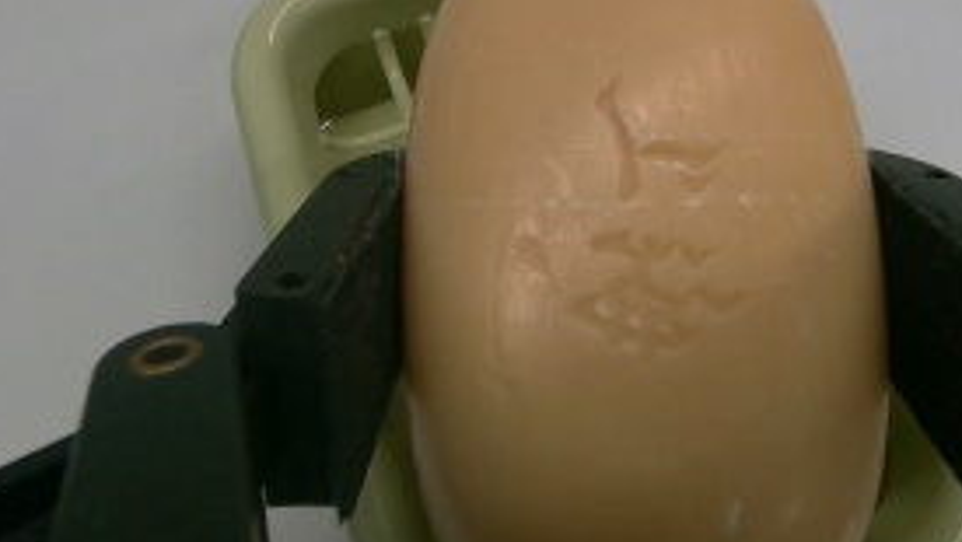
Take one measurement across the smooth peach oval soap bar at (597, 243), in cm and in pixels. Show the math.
Actual size ≈ 5.1 cm
Edges: (407, 243), (876, 243)
Apparent size = 876 − 407 = 469 px
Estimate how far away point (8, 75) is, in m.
0.152
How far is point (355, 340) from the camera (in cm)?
7.3
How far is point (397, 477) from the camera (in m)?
0.086
